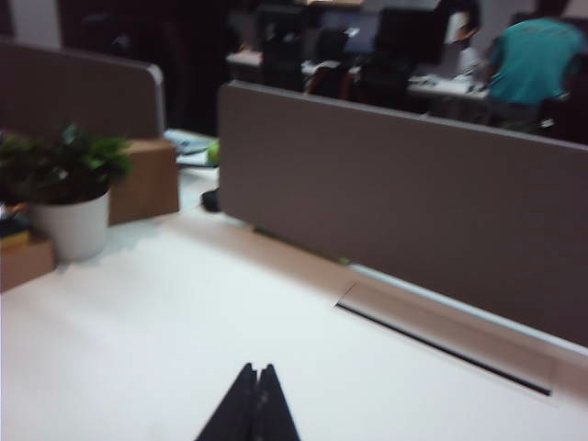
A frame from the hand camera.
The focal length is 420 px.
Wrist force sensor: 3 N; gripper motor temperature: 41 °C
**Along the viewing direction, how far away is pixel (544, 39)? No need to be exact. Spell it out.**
Two hundred fifty-five centimetres

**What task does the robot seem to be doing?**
No clear task; the gripper is over an empty desk area

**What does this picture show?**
A blurry view of a mostly empty white office desk with a potted plant and cardboard boxes at the left, grey partitions behind it, a person in a teal top in the background, and a dark gripper tip at the bottom edge.

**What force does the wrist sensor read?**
3 N

